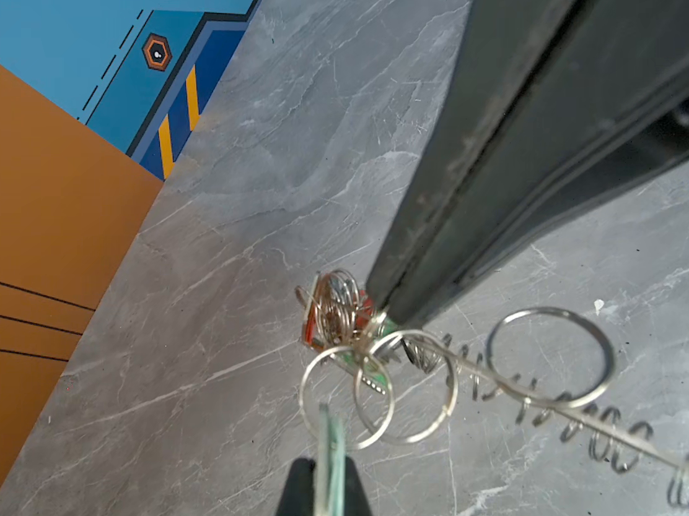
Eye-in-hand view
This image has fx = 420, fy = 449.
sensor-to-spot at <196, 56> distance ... 0.610m.
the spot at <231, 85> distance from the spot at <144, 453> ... 0.501m.
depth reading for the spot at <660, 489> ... 0.341m.
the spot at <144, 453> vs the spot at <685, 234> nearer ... The spot at <685, 234>.
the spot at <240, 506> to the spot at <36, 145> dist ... 0.442m.
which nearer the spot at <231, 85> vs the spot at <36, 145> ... The spot at <36, 145>.
